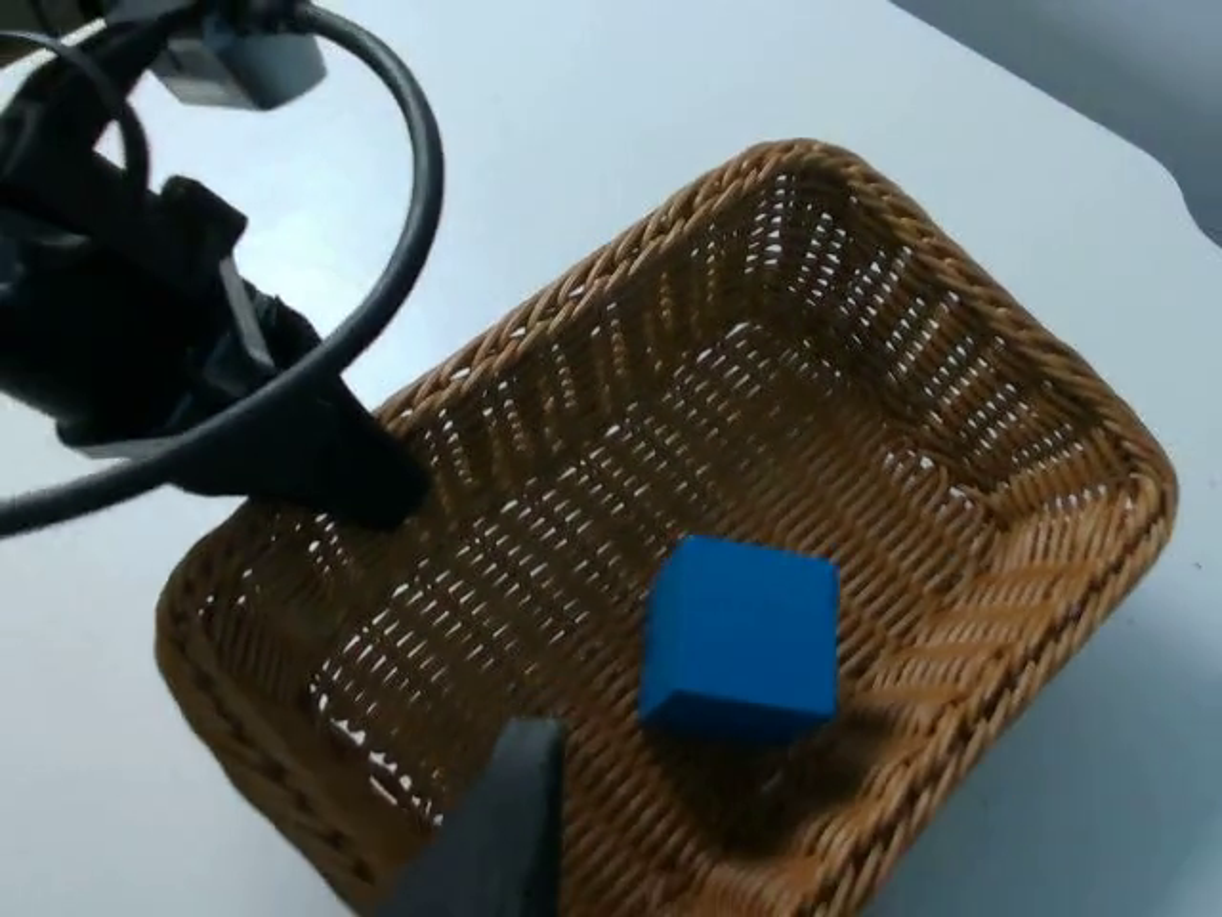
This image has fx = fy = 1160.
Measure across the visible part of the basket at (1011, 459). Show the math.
Real size ≈ 20.5 cm
Edge pixels: (488, 331), (887, 873)
Size in pixels = √((887 - 488)² + (873 - 331)²) = 673 px
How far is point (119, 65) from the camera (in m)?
0.271
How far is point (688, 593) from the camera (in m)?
0.368
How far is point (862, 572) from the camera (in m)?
0.443
